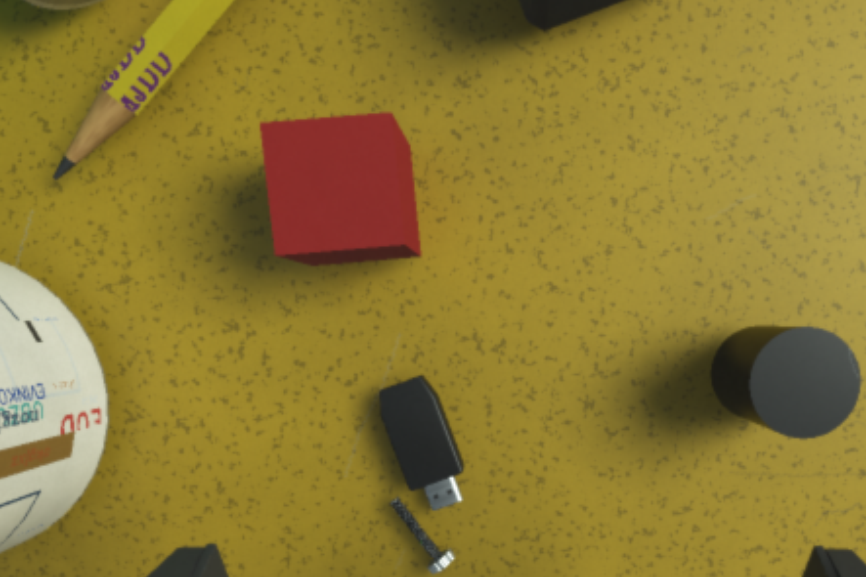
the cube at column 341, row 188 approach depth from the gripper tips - 6 cm
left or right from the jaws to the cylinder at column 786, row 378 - right
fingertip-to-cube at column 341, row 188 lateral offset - 4 cm left
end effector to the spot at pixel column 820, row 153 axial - 10 cm
